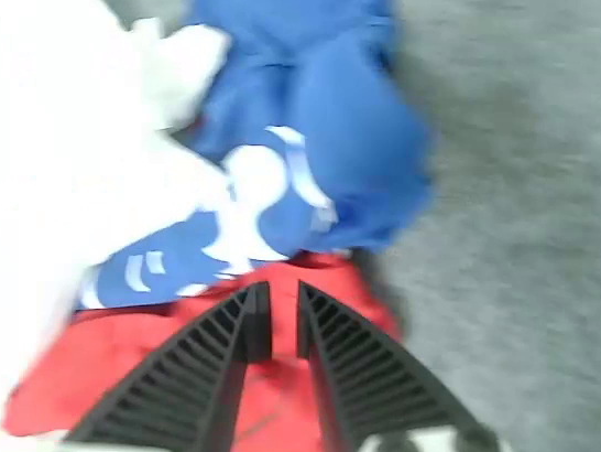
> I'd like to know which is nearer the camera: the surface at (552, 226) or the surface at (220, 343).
Pretty sure it's the surface at (220, 343).
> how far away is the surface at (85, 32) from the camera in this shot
Roughly 24.0 centimeters.
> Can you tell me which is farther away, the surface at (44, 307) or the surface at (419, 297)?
The surface at (419, 297) sits farther back.
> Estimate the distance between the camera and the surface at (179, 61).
Roughly 24.9 centimeters from the viewpoint.
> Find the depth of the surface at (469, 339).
Roughly 25.7 centimeters.
